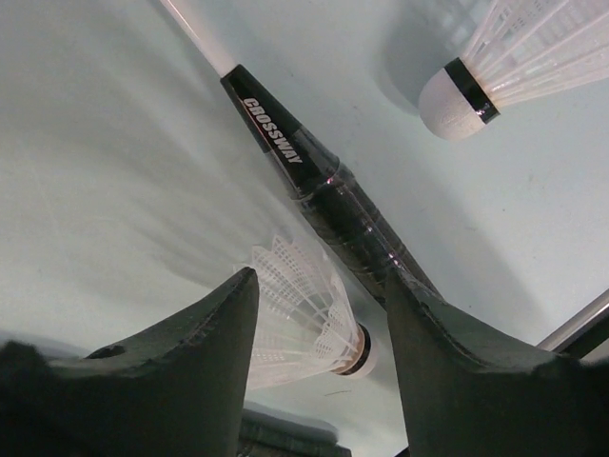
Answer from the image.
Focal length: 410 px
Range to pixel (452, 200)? 18.4 centimeters
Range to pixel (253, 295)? 15.0 centimeters
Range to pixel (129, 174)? 15.7 centimeters
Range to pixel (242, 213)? 17.2 centimeters
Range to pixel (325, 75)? 15.2 centimeters
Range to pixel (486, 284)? 21.1 centimeters
